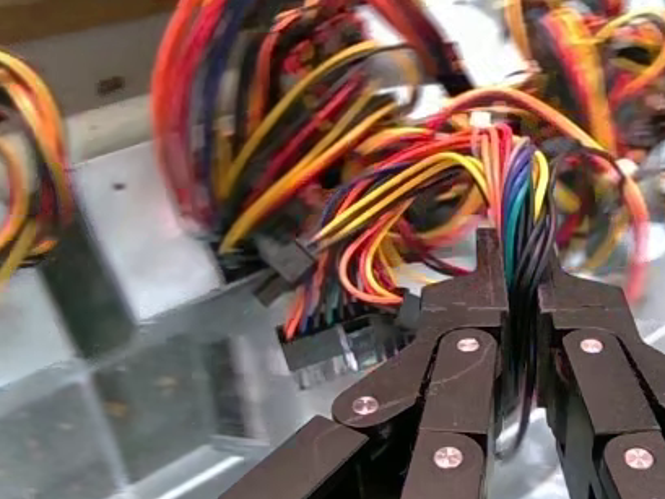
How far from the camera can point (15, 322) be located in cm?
25.0

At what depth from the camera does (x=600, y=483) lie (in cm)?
8.7

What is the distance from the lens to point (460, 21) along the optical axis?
31.7 centimetres

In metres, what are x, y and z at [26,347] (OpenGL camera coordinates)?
(-0.096, -0.031, -0.250)

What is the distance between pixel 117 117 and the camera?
0.279 m

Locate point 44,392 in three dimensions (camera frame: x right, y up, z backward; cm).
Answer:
(-13.5, -6.9, -37.3)

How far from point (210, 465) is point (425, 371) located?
12.25 inches

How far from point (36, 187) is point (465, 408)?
0.522ft

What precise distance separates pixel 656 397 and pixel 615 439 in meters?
0.014

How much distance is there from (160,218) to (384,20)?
123 millimetres

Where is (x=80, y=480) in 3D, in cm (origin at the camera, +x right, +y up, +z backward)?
(-12.1, -11.4, -37.7)

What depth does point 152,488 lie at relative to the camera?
1.268 feet

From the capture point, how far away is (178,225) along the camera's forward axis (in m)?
0.259

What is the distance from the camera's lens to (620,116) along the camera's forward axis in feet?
0.922

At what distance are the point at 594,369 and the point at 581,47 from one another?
0.195 metres

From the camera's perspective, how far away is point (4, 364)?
24.7 cm

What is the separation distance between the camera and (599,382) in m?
0.099
